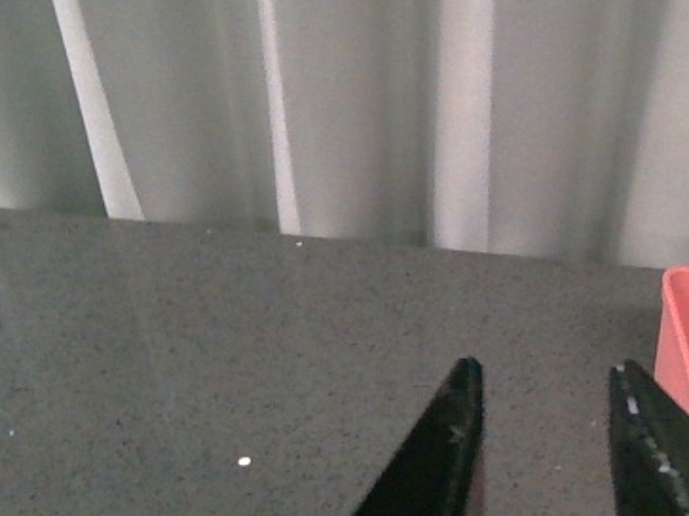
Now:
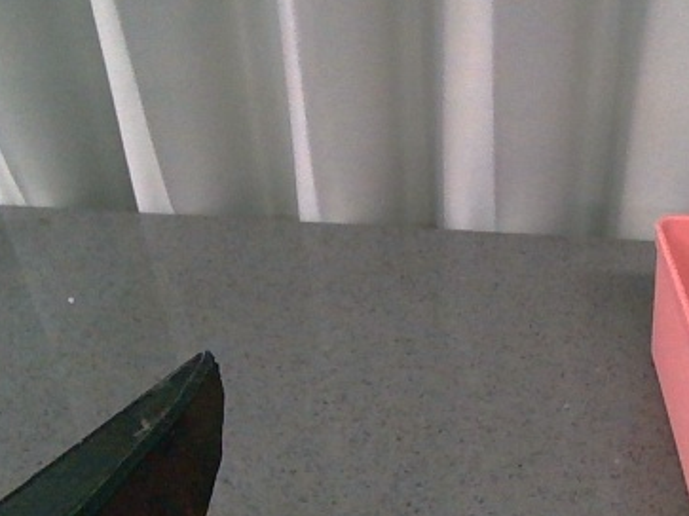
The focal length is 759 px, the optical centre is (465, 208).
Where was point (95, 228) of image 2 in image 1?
[59, 236]
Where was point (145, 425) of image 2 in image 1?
on the gripper
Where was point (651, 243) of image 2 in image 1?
[654, 276]
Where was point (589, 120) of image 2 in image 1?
[592, 139]
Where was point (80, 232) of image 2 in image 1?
[43, 239]
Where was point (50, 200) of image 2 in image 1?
[12, 200]
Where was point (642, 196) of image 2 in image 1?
[645, 220]
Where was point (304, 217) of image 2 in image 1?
[284, 228]
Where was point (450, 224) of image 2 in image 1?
[440, 242]
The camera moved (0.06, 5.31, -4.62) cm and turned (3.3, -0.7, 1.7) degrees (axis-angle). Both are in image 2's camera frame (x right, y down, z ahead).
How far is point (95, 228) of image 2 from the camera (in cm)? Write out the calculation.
Same point in image 1: (59, 236)
Lens distortion: small
Corrected for the turn = (59, 236) rotated by (-3.3, 0.7, -1.7) degrees = (71, 291)
Shift in y = 291 - 228 = 63 px
Pixels from centre = 291 - 208 = 83 px
Depth = (focal length * move down - pixels from centre * move ahead) / shift = (759 * 5.31 - 83 * (-4.62)) / 63 = (4030.29 - (-383.46)) / 63 = 4413.75 / 63 = 70.1 cm
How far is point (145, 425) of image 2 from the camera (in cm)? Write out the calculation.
Same point in image 1: it moves with the camera, so can't triangulate
Depth by eye ≈ 8.3 cm
